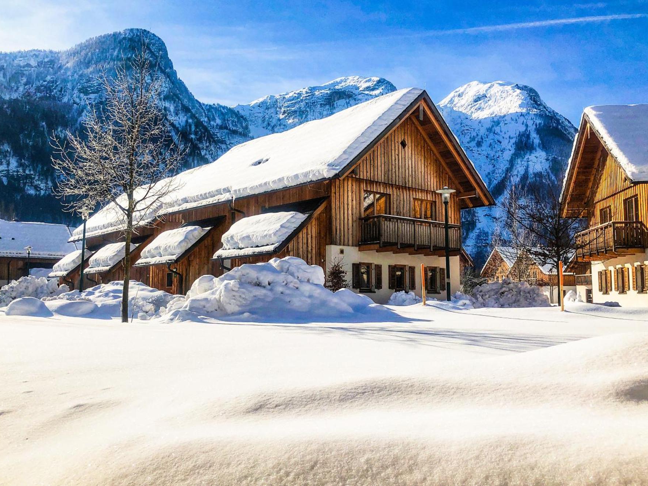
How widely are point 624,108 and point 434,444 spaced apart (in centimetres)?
2802

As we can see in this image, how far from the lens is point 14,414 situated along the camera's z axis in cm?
361

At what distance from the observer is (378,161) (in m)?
22.8

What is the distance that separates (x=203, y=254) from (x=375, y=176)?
8.35 metres

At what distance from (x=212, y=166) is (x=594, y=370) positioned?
31.1 metres

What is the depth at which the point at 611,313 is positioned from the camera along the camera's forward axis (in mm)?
13507

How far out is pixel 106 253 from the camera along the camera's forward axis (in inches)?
1155

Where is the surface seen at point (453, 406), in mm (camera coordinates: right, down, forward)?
(757, 958, 3241)

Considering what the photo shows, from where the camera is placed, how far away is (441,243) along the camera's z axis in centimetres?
2341

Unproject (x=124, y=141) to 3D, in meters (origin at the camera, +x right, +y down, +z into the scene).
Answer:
(-5.83, -2.96, 16.02)

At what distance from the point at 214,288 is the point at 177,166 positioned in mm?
6712

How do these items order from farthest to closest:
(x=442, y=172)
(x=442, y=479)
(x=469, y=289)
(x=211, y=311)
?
(x=469, y=289) > (x=442, y=172) > (x=211, y=311) > (x=442, y=479)

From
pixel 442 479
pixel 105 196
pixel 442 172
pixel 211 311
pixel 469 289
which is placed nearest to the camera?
pixel 442 479

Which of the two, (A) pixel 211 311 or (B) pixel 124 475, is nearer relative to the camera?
(B) pixel 124 475

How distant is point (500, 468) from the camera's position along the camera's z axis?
2.19 m

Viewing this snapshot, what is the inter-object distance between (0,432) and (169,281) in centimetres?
2237

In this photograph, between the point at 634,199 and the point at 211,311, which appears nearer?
the point at 211,311

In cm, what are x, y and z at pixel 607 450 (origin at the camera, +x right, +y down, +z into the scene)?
(114, 84, 224)

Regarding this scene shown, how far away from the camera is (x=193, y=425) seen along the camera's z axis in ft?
9.87

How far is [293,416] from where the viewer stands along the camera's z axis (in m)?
3.14

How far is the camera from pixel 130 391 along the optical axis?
416 centimetres

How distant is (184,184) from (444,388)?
74.8 feet
